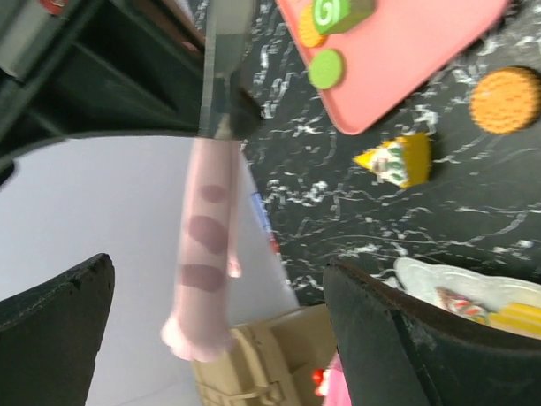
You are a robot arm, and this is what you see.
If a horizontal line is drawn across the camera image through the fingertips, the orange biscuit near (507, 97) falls above it.
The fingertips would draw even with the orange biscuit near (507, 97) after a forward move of 0.166m.
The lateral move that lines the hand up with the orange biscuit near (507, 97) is 0.214m to the right.
